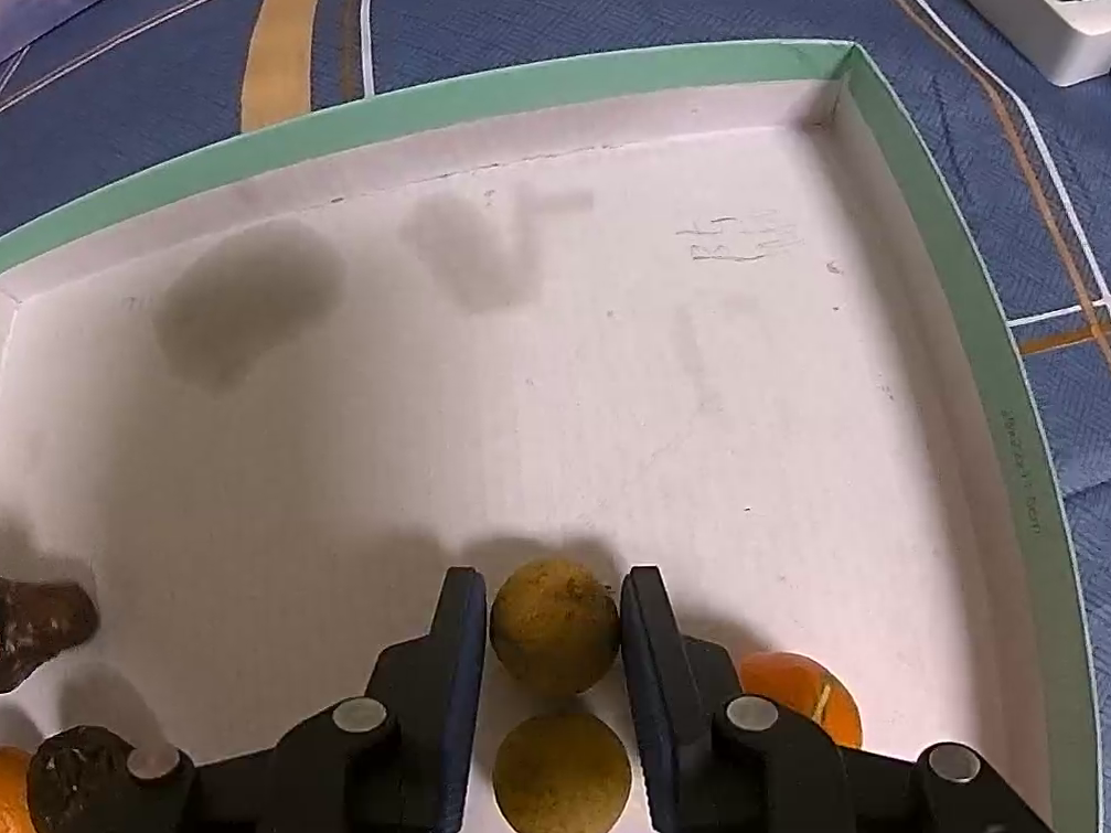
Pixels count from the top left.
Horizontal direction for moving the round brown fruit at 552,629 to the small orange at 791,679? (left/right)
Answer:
right
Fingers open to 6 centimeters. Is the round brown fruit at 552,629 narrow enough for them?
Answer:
yes
